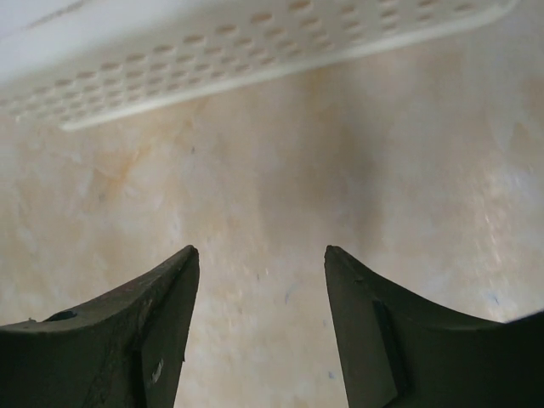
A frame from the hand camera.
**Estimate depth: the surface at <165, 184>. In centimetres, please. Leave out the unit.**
22.3

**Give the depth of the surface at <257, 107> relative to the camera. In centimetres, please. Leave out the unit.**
19.2

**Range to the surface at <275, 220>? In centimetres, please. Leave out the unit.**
20.1

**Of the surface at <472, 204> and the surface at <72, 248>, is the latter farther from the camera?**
yep

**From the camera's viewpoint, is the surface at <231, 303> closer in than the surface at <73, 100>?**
nope

